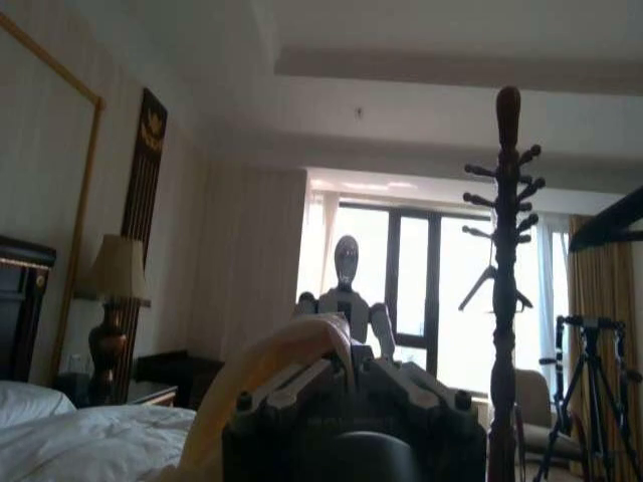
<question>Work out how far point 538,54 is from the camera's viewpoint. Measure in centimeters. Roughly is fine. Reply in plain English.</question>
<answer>Roughly 234 centimetres.</answer>
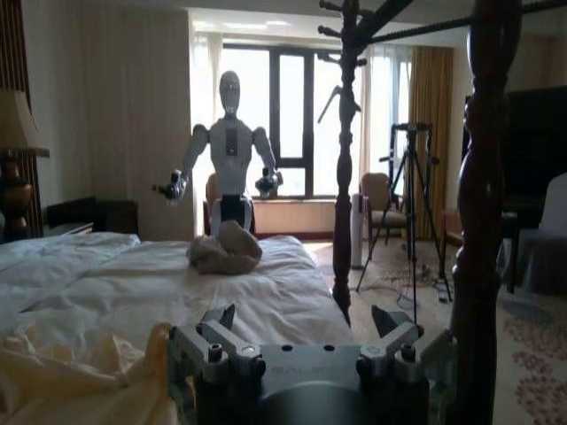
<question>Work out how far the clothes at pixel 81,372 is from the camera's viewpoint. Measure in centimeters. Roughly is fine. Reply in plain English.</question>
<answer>Roughly 61 centimetres.</answer>
